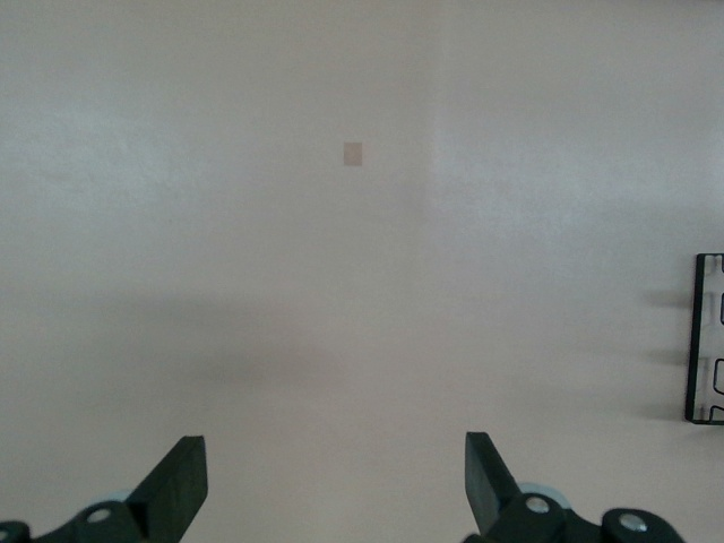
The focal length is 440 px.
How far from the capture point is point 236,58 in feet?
1.816

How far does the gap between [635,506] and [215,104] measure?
0.771 metres

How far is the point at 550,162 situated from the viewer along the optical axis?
22.11 inches

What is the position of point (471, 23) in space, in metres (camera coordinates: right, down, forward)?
(0.133, -0.320, 0.550)

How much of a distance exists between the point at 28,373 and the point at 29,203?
0.744 ft

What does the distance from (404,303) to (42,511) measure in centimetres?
56.7

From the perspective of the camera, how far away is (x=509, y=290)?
573 millimetres

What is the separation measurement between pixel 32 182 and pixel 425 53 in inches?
21.05

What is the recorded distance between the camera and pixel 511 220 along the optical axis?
1.860 feet

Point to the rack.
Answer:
(708,338)

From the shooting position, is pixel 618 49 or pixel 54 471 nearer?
pixel 618 49

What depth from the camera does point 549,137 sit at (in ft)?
1.835

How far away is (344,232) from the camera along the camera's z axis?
569 mm

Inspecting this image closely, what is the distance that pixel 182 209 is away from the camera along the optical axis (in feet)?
1.863

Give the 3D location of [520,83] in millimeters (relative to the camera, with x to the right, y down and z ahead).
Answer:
(198, -246, 555)

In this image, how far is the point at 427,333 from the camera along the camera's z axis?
0.577m
